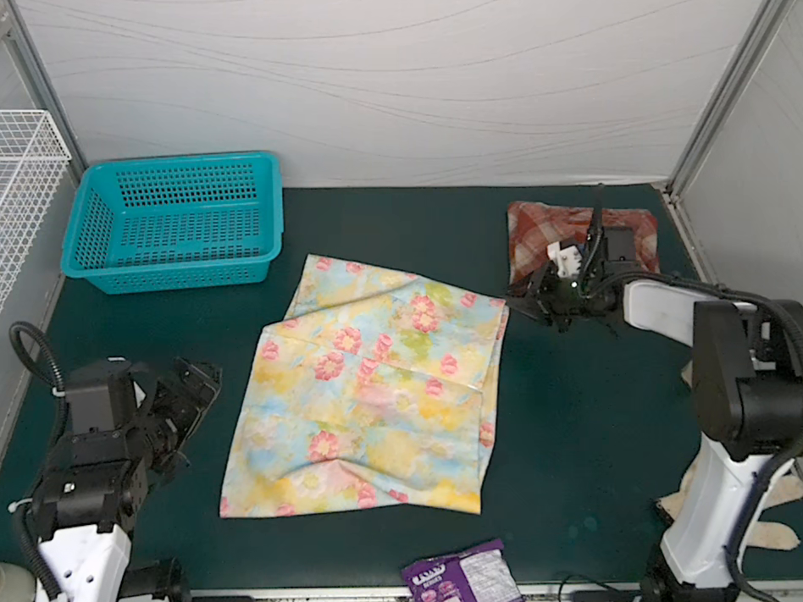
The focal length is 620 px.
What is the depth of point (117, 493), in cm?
53.5
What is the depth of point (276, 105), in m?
1.115
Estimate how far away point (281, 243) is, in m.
1.022
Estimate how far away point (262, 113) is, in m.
1.126
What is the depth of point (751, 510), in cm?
59.0
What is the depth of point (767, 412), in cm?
53.3
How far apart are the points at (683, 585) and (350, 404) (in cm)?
47.5
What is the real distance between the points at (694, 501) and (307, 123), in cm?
83.2
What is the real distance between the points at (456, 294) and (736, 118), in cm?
60.6
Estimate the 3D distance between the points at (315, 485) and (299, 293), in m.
0.347
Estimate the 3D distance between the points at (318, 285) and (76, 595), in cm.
65.2
